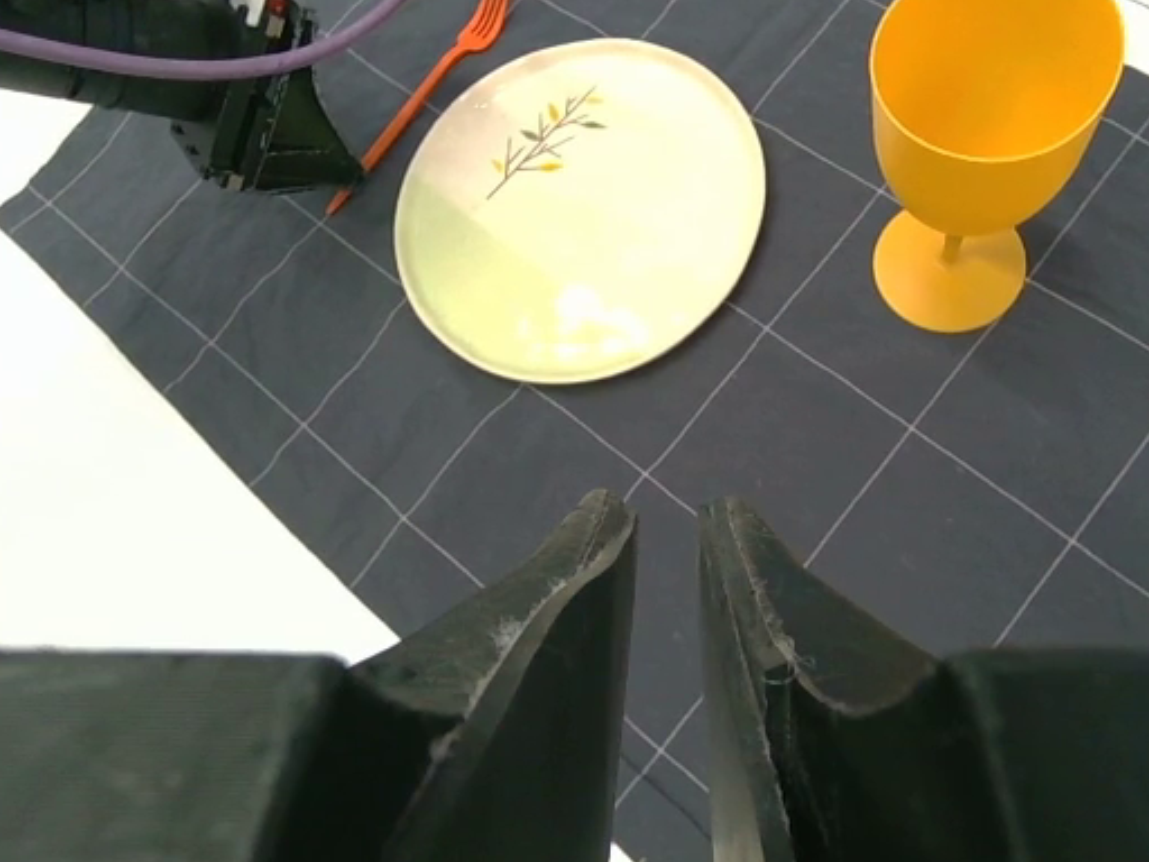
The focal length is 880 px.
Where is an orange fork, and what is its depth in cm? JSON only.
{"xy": [488, 23], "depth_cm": 54.4}
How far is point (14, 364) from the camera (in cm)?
54.1
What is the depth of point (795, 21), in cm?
50.4
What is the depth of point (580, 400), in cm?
45.9
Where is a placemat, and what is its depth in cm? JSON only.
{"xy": [1100, 468], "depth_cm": 40.2}
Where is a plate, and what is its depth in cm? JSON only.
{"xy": [582, 205], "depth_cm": 48.9}
